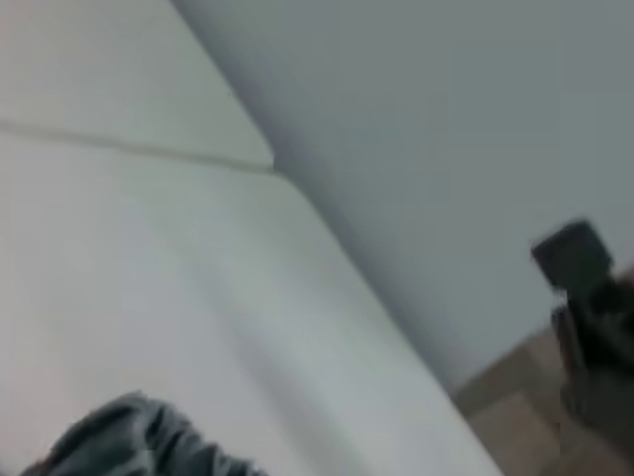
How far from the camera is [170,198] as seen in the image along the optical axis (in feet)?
1.874

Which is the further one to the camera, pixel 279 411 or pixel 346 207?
pixel 346 207

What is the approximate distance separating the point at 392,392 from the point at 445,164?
164 millimetres

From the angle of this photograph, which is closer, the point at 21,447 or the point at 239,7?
the point at 21,447

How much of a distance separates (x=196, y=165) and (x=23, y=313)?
240mm

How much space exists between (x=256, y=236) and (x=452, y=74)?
18.1cm

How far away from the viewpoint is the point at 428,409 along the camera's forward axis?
65.9 centimetres

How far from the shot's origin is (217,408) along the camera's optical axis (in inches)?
18.31

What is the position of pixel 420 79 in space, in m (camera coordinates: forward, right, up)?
(0.704, 0.070, 0.107)

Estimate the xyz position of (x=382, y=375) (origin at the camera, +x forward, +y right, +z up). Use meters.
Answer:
(0.637, 0.039, -0.083)

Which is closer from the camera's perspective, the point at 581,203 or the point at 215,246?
the point at 215,246

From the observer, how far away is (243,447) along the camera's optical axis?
46.0 centimetres

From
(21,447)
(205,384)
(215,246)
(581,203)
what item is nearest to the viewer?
(21,447)

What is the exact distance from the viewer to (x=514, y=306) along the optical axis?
0.691m

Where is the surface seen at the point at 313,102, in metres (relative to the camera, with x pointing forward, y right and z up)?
(0.735, -0.002, 0.096)

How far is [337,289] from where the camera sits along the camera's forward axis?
672mm

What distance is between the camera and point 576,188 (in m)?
0.670

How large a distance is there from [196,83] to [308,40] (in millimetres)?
85

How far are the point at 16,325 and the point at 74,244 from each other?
7.5cm

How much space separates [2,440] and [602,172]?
43.7cm

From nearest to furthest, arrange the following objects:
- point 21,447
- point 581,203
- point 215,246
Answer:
point 21,447, point 215,246, point 581,203

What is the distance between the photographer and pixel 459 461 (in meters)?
0.641

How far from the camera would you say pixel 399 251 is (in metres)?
0.717
